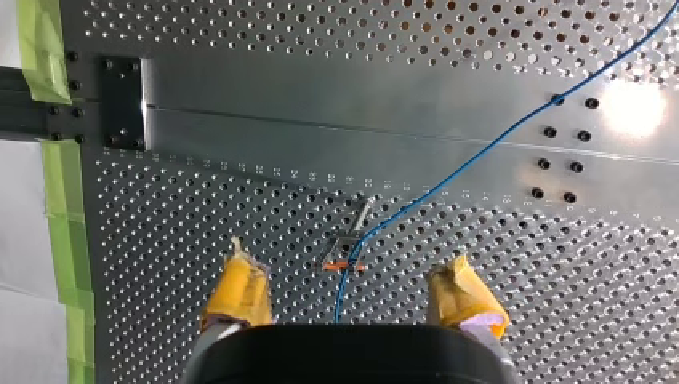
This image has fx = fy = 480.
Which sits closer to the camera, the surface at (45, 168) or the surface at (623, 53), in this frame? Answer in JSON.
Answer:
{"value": "surface at (623, 53)"}
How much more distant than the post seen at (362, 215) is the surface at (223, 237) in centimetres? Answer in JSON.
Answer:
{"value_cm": 8.2}
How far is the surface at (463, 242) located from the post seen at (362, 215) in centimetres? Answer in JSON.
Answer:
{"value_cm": 11.6}
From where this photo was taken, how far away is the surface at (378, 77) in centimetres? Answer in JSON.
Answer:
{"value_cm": 47.1}
